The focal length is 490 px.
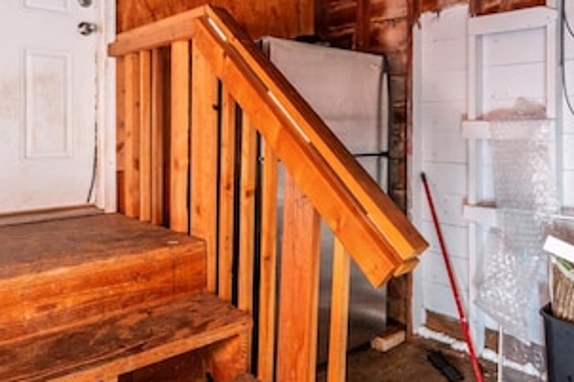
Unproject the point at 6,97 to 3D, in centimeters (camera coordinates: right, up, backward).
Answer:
(-122, 43, -225)

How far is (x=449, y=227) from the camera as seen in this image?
2.69 meters

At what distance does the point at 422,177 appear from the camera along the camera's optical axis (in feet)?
9.03

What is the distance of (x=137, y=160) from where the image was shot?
2.28 m

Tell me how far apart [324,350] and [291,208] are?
1390 mm

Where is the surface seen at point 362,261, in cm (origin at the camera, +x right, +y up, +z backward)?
(18, -16, -115)

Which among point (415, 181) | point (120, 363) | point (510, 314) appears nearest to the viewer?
point (120, 363)

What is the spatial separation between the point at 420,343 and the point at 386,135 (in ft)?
3.96

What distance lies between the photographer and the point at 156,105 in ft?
7.05

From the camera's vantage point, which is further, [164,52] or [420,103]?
[420,103]

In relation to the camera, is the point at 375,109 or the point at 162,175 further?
the point at 375,109

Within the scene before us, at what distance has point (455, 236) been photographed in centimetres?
266

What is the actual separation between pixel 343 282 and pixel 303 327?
8.1 inches

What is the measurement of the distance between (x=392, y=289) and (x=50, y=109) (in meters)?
2.12

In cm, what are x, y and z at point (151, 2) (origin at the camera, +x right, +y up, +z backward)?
(-70, 101, -255)

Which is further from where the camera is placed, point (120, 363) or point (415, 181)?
point (415, 181)

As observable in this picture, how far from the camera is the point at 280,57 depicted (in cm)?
231

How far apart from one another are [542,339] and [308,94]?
5.28ft

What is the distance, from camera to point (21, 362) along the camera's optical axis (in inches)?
54.0

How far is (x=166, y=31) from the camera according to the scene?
6.24ft

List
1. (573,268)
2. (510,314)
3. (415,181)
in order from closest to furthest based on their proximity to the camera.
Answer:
1. (573,268)
2. (510,314)
3. (415,181)

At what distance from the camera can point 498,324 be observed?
95.4 inches

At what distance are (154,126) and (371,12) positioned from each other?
1.60 metres
